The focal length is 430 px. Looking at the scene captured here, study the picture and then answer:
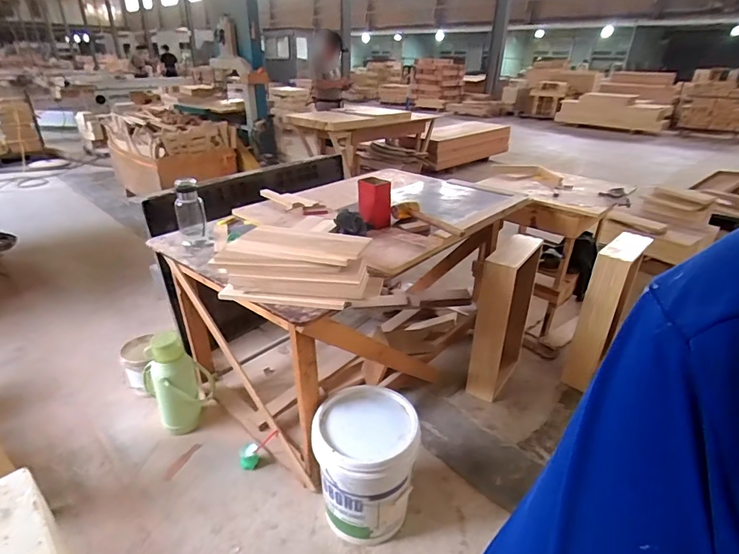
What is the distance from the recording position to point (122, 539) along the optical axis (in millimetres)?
1256

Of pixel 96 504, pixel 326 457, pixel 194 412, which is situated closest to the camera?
pixel 326 457

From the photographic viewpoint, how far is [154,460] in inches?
59.07

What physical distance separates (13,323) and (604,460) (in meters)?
2.73

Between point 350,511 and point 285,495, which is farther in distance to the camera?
point 285,495

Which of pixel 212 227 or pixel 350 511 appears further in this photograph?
pixel 212 227

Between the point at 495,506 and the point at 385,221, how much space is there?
3.419ft

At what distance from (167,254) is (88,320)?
107.1cm

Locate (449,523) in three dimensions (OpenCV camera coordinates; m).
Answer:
(0.255, 0.785, 1.361)

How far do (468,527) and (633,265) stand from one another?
1.18 meters

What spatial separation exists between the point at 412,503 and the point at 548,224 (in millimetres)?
1416

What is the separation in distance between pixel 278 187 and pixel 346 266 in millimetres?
1201

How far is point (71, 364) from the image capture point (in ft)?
6.54

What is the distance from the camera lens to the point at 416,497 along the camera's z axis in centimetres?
142.6

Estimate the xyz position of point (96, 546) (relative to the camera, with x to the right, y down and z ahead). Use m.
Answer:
(-0.784, 0.771, 1.225)

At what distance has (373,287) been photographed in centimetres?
114.8

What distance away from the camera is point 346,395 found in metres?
1.30

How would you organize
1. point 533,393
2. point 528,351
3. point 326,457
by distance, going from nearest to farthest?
point 326,457 → point 533,393 → point 528,351

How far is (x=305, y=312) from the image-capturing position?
1.07 meters

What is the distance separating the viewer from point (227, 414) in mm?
1636

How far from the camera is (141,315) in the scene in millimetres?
2321

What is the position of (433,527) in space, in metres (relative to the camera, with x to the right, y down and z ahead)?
(0.202, 0.787, 1.343)

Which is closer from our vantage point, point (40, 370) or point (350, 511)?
point (350, 511)
